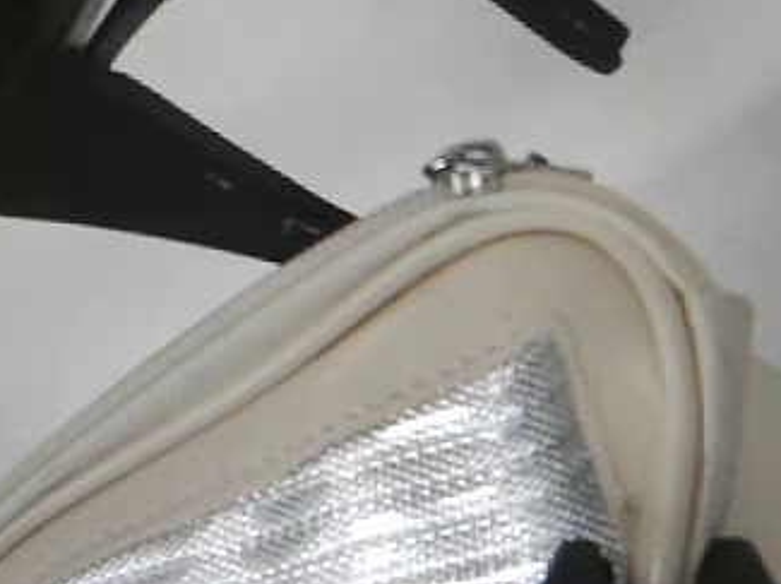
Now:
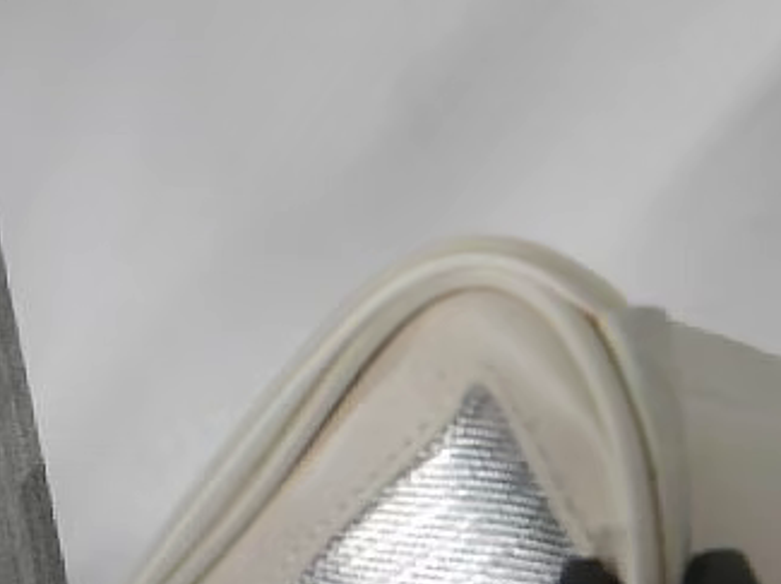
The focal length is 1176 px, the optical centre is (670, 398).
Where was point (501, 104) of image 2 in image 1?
[501, 31]
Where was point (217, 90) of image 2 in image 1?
out of view
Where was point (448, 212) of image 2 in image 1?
[419, 126]
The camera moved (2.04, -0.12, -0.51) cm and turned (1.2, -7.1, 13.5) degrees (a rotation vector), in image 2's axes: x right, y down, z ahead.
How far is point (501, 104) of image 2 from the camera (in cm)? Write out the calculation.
Same point in image 1: (501, 31)
Lens distortion: small
With the camera's turn undone = (501, 31) rotated by (-1.2, 7.1, -13.5) degrees = (571, 94)
Parallax in x = 571 − 501 = 70 px
Pixels from centre = 571 − 670 = -99 px
Depth = (focal length × move right − pixels from centre × move ahead) ÷ parallax = (1176 × 2.04 − (-99) × (-0.51)) ÷ 70 = (2399.04 − 50.49) ÷ 70 = 2348.55 ÷ 70 = 33.6 cm
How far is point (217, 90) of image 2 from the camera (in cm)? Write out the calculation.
Same point in image 1: out of view, so can't triangulate
Estimated depth ≈ 42.7 cm
